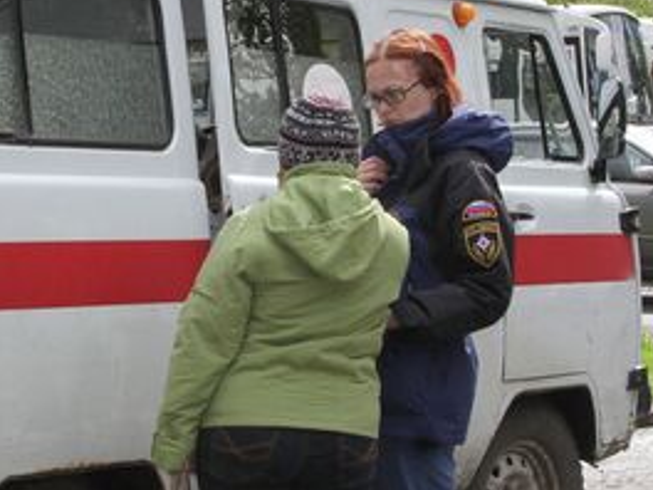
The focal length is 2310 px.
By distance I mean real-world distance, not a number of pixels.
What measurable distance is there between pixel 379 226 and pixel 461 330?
481mm

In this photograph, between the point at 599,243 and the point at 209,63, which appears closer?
the point at 209,63

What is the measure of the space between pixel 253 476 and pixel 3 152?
116cm

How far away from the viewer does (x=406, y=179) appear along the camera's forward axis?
21.1 feet

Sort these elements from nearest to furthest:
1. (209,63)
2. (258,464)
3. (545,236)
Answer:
(258,464)
(209,63)
(545,236)

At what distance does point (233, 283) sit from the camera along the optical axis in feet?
18.6

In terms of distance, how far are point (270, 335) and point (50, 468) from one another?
843mm

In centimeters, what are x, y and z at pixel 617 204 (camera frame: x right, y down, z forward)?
(111, -16, 884)

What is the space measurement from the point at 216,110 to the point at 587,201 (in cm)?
219

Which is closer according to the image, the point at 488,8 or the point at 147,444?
the point at 147,444

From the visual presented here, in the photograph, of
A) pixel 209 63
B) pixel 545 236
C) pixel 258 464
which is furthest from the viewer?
pixel 545 236

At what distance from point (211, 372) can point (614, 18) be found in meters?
26.8

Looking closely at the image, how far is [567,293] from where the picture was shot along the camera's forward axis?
839cm

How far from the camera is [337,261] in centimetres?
573

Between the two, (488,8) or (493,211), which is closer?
(493,211)

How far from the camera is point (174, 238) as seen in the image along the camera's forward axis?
21.9 ft

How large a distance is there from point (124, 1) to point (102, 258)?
2.59 feet

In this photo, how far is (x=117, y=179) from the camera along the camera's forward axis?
650 centimetres

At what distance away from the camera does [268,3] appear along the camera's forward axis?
23.8ft

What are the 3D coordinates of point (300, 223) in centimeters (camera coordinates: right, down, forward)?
(-6, -5, 570)

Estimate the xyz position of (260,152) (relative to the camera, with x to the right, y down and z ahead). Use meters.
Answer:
(-0.20, -0.28, 7.06)

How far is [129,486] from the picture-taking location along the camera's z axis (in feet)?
21.8

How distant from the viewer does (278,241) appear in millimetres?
5696
